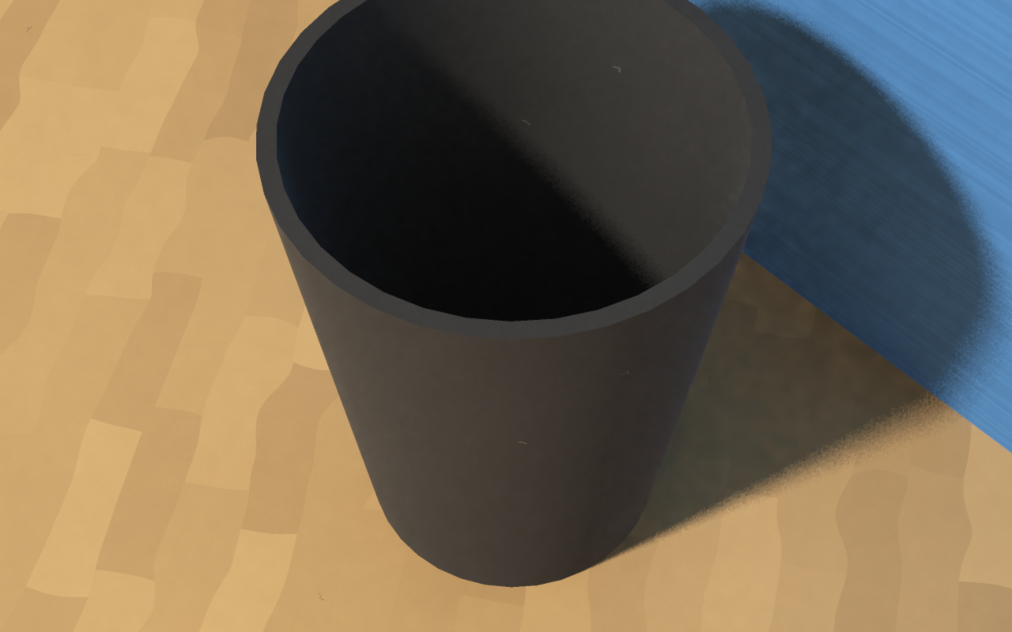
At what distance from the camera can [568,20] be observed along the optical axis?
302 mm

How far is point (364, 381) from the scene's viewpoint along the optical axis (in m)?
0.282

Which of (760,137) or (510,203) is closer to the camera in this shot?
(760,137)

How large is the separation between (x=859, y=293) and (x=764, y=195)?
2.7 centimetres

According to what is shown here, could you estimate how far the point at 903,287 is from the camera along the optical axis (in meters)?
0.347

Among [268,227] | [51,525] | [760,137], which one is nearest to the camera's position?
[760,137]

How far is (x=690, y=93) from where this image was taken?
11.60 inches

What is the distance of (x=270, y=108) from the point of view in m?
0.276

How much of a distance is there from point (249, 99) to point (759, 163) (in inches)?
6.58

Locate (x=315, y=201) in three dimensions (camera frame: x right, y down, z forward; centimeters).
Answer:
(-3.1, -1.8, 29.6)

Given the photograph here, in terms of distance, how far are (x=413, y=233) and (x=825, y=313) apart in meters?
0.092

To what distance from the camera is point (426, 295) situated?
0.344 m

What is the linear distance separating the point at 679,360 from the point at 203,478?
0.111m

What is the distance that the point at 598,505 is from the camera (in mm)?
312

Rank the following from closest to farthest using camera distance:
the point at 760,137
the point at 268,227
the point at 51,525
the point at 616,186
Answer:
the point at 760,137 < the point at 616,186 < the point at 51,525 < the point at 268,227

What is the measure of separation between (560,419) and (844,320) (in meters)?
0.111

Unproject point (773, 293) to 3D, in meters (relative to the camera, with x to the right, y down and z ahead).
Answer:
(0.054, -0.005, 0.375)

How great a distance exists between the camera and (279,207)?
0.265m

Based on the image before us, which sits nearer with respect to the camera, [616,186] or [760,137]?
[760,137]

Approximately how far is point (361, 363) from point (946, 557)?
0.416ft

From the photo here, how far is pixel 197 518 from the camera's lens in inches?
13.58

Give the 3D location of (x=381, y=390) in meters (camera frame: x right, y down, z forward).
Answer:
(-0.019, 0.011, 0.280)
